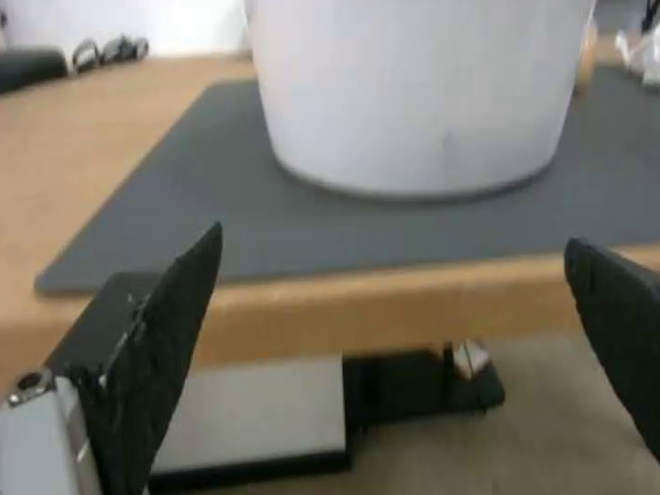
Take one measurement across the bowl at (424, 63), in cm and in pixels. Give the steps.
Physical size ≈ 18.2 cm
Endpoints: (255, 67), (580, 61)
Apparent size = √((580 - 255)² + (67 - 61)²) = 325 px
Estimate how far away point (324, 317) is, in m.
0.190
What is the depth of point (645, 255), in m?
0.196
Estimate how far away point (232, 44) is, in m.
0.768
